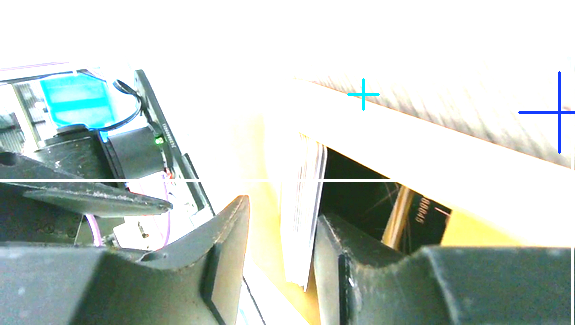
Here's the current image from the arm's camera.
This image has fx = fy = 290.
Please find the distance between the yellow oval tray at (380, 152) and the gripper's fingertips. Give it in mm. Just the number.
80
